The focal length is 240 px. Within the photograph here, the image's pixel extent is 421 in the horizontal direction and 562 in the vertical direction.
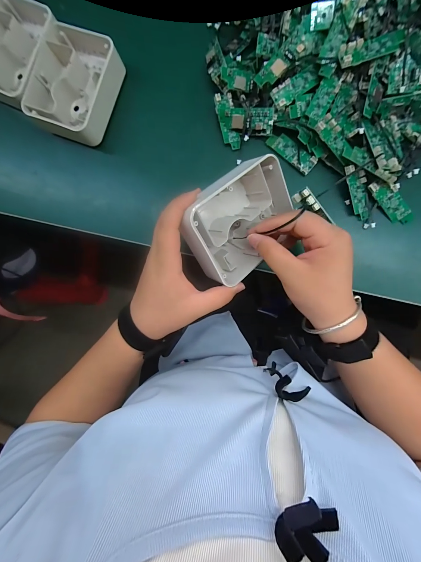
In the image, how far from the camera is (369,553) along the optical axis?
144mm

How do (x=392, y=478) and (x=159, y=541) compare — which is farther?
(x=392, y=478)

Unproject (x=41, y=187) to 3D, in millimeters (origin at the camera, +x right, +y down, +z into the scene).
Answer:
(-257, -142, 367)

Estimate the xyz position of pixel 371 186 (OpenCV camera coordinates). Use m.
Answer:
(0.202, -0.118, 0.302)

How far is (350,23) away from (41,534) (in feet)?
1.713

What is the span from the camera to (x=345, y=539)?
148 millimetres

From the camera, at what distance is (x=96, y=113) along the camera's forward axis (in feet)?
1.060

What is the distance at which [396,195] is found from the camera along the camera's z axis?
302mm

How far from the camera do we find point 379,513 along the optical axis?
0.161m

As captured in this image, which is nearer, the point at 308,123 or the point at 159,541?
the point at 159,541

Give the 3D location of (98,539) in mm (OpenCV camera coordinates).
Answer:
(-65, 150, 141)

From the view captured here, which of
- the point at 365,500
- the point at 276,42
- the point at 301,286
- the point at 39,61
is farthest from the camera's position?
the point at 39,61

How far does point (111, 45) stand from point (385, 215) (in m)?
0.415

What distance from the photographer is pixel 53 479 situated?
17.5cm

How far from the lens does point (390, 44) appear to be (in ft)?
0.872

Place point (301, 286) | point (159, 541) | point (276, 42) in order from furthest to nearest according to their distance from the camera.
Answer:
point (276, 42)
point (301, 286)
point (159, 541)

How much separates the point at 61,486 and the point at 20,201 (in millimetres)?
374

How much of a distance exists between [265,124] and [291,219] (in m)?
0.162

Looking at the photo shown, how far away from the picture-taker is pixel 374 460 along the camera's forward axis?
0.197m

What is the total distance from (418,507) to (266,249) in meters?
0.226

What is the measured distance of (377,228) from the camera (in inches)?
12.47

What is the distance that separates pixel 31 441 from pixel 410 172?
20.72 inches
